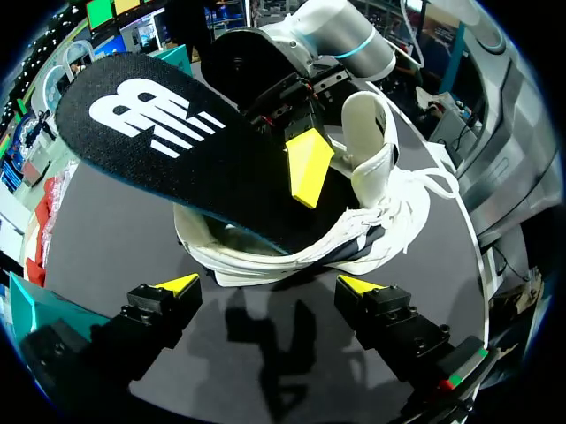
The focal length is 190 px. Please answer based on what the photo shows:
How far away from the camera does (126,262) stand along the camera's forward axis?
0.20m

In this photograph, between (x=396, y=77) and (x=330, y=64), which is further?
(x=396, y=77)

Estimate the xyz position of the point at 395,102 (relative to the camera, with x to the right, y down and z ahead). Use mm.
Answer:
(1571, -1445, 1786)

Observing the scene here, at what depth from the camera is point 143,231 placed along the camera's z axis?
0.727 feet

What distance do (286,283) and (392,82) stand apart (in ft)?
10.46

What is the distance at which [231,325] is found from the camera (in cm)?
17.0

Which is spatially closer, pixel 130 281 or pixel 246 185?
pixel 246 185

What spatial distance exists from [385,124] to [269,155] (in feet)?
0.24

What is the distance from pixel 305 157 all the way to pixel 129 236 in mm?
276

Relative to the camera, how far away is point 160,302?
0.188 ft

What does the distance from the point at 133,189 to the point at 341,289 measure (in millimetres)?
344

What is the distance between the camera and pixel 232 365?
0.483ft

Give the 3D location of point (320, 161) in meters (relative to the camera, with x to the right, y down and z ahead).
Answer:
(0.023, -0.027, 0.096)

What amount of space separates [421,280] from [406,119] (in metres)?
0.42

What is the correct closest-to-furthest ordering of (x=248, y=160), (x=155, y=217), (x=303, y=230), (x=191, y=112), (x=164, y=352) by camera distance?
(x=191, y=112) → (x=248, y=160) → (x=303, y=230) → (x=164, y=352) → (x=155, y=217)

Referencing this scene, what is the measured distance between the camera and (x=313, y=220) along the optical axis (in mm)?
116

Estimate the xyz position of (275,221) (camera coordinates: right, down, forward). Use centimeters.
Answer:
(-0.1, 0.5, 9.2)

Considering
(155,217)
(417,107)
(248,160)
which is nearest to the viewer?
(248,160)

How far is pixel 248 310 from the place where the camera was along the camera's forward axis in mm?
179

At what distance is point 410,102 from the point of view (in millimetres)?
1843

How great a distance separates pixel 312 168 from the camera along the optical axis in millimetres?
94

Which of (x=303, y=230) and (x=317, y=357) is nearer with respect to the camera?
(x=303, y=230)

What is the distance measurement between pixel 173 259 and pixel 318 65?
0.75 metres
